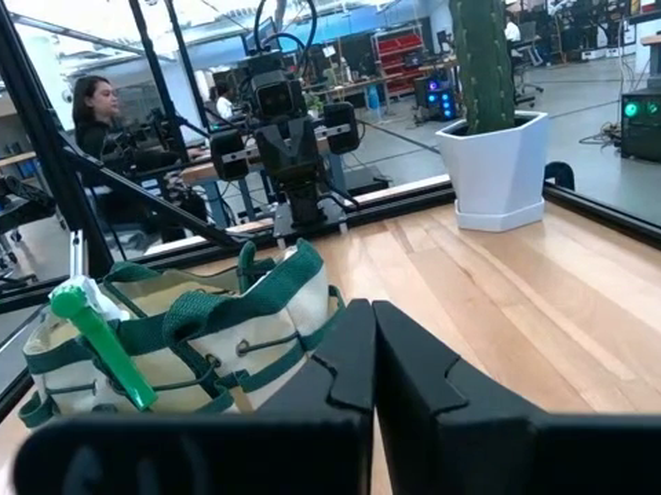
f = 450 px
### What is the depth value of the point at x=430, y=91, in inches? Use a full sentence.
The point at x=430, y=91 has a depth from the camera of 210.9 inches.

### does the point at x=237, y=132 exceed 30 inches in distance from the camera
No.

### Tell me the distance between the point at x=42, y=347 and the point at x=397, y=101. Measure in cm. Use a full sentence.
Measured point to point, the point at x=42, y=347 and the point at x=397, y=101 are 557.8 centimetres apart.

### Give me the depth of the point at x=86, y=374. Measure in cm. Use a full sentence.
The distance from the camera to the point at x=86, y=374 is 26.0 centimetres.

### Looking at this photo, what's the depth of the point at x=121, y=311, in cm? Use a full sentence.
Looking through the camera, the point at x=121, y=311 is about 26.3 centimetres away.

